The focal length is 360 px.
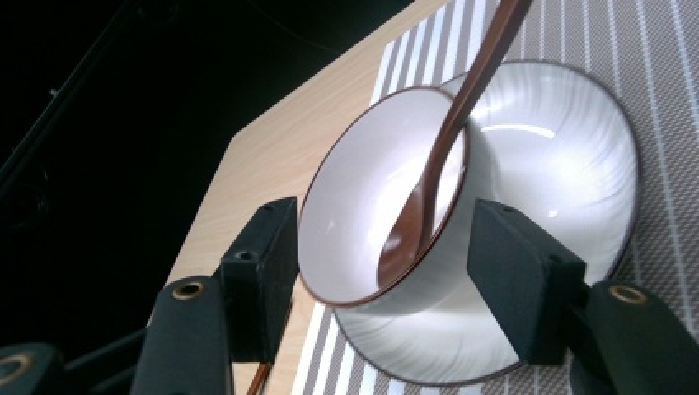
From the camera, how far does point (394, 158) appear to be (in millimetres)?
207

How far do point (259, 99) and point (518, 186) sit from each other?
1.436m

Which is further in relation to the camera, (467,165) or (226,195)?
(226,195)

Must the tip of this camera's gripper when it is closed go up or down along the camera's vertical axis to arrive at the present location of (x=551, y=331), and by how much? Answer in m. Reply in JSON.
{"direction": "down", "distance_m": 0.021}

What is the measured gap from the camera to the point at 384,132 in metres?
0.204

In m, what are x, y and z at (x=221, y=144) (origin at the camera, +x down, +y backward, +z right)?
(-0.204, -1.370, -0.486)

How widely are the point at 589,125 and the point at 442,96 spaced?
7.0cm

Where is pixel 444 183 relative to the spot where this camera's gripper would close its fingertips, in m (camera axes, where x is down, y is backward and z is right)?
(-0.013, -0.045, 0.033)

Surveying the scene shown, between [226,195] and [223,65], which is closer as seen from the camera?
[226,195]

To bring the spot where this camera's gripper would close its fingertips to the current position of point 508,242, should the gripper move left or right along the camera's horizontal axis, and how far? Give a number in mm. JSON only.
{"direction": "right", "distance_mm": 28}

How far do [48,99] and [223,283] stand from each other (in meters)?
1.297

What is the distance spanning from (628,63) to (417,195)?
132mm

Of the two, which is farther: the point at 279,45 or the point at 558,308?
the point at 279,45

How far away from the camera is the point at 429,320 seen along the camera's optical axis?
0.194 meters

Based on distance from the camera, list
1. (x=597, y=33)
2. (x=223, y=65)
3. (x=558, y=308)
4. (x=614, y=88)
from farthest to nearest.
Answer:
(x=223, y=65) > (x=597, y=33) > (x=614, y=88) > (x=558, y=308)

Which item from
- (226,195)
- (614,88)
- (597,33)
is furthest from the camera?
(226,195)

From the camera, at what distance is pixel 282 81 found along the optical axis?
1580 millimetres

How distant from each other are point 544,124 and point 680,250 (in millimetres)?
84

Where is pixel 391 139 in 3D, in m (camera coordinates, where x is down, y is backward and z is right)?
(-0.033, -0.203, 0.024)

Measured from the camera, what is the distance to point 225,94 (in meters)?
1.397

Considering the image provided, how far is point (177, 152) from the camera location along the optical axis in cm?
125.7

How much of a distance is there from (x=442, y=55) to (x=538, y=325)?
292mm

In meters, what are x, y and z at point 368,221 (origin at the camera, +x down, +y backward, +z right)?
(0.014, -0.214, 0.012)

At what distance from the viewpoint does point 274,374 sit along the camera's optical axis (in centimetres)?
28.9

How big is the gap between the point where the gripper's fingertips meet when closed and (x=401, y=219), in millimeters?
70

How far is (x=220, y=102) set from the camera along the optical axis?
1.381m

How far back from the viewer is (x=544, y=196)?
179 millimetres
